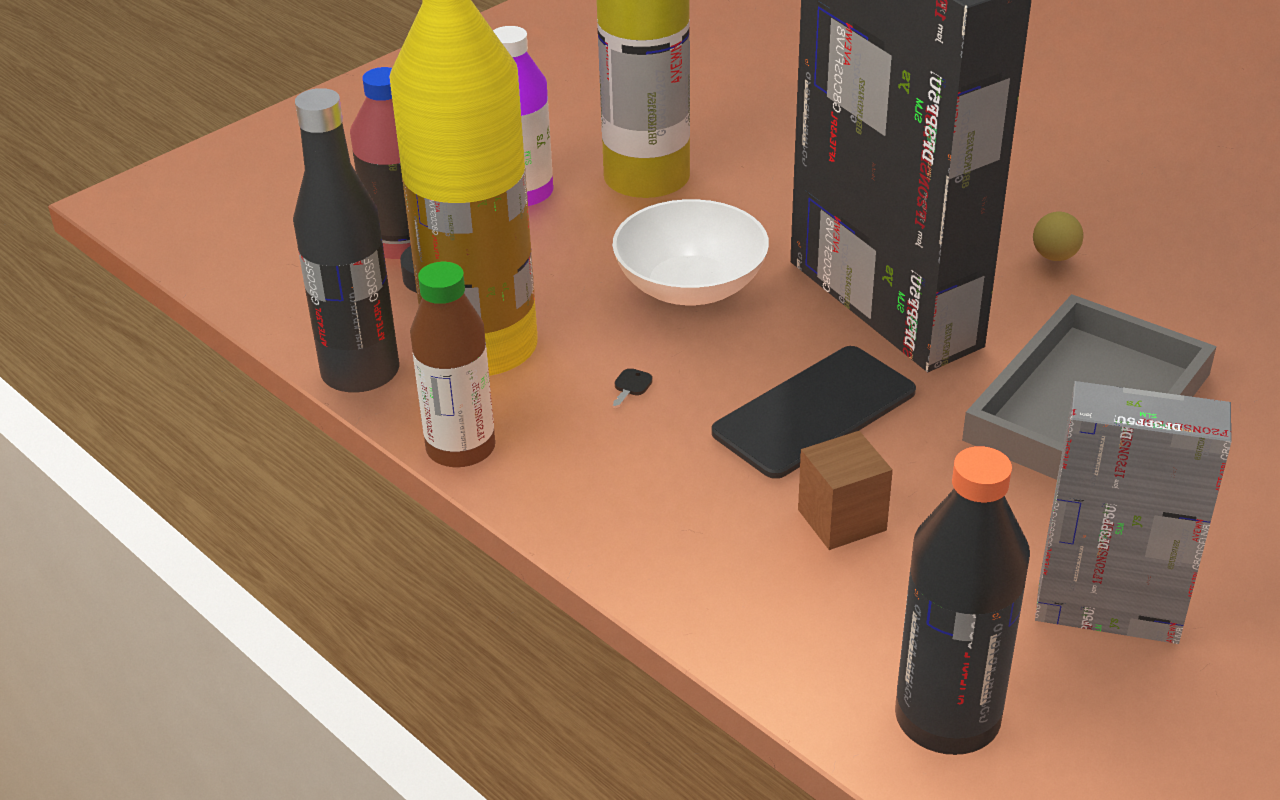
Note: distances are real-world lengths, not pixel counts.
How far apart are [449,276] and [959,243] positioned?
36.5 cm

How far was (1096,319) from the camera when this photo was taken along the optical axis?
1.305m

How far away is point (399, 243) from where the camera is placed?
1409 millimetres

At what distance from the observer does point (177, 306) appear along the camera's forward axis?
138.8cm

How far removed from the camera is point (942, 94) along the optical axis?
115.2 centimetres

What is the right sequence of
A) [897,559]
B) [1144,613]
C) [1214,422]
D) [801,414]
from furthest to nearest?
[801,414], [897,559], [1144,613], [1214,422]

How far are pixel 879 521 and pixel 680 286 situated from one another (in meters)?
0.267

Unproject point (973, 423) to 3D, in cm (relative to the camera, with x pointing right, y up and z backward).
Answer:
(23.5, -1.7, -121.3)

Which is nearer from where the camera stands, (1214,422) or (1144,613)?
(1214,422)

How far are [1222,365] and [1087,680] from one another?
1.138 ft

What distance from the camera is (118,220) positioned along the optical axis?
1.473m

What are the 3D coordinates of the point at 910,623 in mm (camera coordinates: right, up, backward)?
(153, -126, -974)

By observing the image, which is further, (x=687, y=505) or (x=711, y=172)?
(x=711, y=172)

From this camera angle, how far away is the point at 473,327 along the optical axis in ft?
3.799

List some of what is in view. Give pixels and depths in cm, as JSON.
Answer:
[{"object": "phone", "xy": [812, 410], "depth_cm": 124.5}, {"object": "bottle", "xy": [451, 370], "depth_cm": 116.2}]

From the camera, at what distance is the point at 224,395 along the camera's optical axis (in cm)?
256.9

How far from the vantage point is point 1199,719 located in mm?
1028

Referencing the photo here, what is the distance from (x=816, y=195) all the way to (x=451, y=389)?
0.344 meters
